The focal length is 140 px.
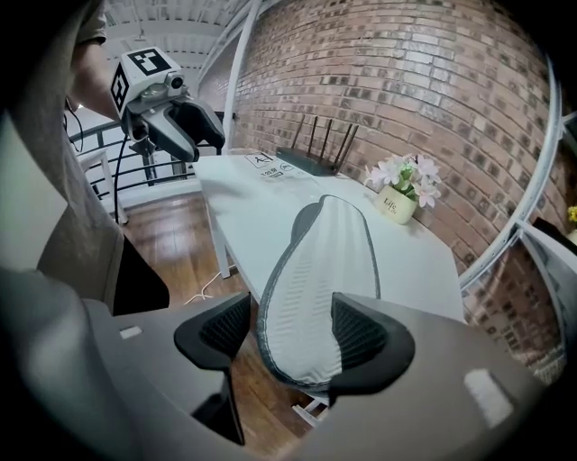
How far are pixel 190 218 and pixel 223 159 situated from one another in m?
1.067

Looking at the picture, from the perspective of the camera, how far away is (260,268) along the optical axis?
144mm

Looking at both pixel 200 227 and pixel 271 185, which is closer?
pixel 271 185

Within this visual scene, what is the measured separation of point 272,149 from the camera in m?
0.980

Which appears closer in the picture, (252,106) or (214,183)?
(214,183)

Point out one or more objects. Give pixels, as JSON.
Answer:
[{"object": "insole", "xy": [320, 260]}]

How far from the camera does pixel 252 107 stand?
1.033 m

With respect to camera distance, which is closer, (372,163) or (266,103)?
(372,163)

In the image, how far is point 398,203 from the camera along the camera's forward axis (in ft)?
1.051

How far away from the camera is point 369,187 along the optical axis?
1.794 feet

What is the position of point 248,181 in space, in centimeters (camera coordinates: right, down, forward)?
(-10.2, -10.7, 30.9)

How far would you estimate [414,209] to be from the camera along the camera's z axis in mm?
314

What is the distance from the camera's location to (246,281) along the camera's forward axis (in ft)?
0.449

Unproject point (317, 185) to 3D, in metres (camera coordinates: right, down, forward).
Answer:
(0.080, -0.119, 0.390)

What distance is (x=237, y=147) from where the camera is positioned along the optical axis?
56.87 inches

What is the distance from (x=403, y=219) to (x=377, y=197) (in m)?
0.105

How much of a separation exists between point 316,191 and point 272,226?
20.2 cm

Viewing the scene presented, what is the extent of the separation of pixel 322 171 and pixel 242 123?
1378 mm
